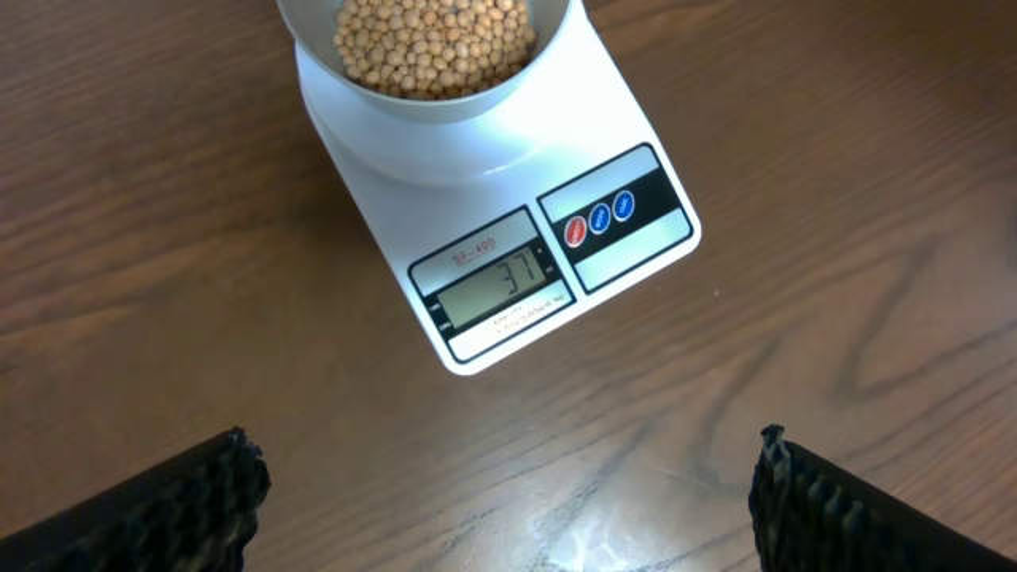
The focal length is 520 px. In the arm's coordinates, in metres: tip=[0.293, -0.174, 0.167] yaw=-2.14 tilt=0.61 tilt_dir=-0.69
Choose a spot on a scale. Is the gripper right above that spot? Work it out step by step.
Scale: pixel (525, 205)
Spot straight below the gripper: (481, 402)
Gap right in the image ≈ 0.019 m
Gap up in the image ≈ 0.098 m
Image right, in the arm's axes = (cos(yaw), sin(yaw)) = (cos(-2.14), sin(-2.14)) = (-0.539, -0.842)
Image up, in the arm's axes = (-sin(yaw), cos(yaw)) = (0.842, -0.539)
Move = gap right × image right + gap up × image up = 0.019 × (-0.539, -0.842) + 0.098 × (0.842, -0.539) = (0.072, -0.069) m
Goal = tip + move = (0.293, -0.174) + (0.072, -0.069) = (0.365, -0.243) m
Distance to move = √(0.072² + (-0.069)²) = 0.100 m
Lined up (within 0.02 m)? 0.100 ≥ 0.02, so no
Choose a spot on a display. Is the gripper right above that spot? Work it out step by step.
Display: pixel (514, 275)
Spot straight below the gripper: (481, 402)
Gap right in the image ≈ 0.014 m
Gap up in the image ≈ 0.063 m
Image right, in the arm's axes = (cos(yaw), sin(yaw)) = (cos(-2.14), sin(-2.14)) = (-0.539, -0.842)
Image up, in the arm's axes = (-sin(yaw), cos(yaw)) = (0.842, -0.539)
Move = gap right × image right + gap up × image up = 0.014 × (-0.539, -0.842) + 0.063 × (0.842, -0.539) = (0.045, -0.046) m
Goal = tip + move = (0.293, -0.174) + (0.045, -0.046) = (0.338, -0.220) m
Distance to move = √(0.045² + (-0.046)²) = 0.064 m
Lined up (within 0.02 m)? 0.064 ≥ 0.02, so no
